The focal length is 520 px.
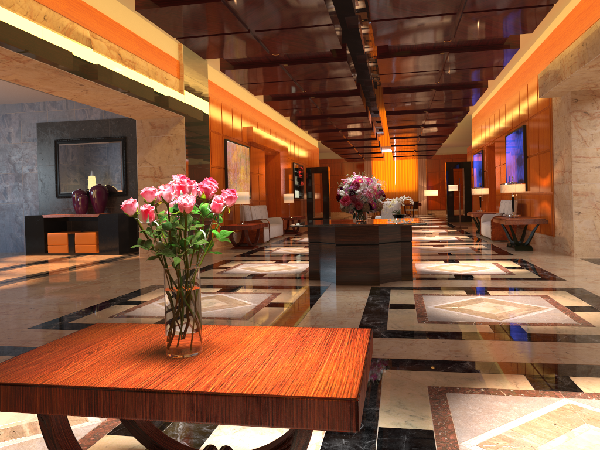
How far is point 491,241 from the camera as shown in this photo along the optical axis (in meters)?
12.0

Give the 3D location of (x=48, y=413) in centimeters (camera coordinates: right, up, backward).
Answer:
(-70, -58, -145)

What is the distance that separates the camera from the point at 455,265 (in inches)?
311

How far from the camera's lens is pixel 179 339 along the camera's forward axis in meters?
1.67

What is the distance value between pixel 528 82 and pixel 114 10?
8.43 metres

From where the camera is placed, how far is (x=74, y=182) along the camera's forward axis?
11.8 m

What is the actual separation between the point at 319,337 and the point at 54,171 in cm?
1156

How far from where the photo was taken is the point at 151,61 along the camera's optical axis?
9.00 m

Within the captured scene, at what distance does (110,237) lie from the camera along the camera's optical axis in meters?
10.8

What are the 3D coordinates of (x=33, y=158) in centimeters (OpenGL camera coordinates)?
(-618, 106, -1202)

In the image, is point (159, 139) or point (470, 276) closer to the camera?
point (470, 276)

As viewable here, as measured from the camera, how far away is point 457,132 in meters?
25.1

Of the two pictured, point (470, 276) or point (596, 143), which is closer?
point (470, 276)

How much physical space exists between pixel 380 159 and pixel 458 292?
2395 cm

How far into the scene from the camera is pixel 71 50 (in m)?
6.65

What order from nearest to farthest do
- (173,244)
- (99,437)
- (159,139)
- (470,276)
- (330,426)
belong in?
(330,426) < (173,244) < (99,437) < (470,276) < (159,139)

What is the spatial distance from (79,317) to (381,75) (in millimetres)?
6735

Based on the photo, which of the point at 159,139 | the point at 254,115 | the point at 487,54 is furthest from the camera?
the point at 254,115

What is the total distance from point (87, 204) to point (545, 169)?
9.45m

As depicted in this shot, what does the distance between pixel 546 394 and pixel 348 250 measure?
12.0ft

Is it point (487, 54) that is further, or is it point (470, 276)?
point (487, 54)

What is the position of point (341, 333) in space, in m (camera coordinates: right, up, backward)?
(0.16, -0.48, -1.93)

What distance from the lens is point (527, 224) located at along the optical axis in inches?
370
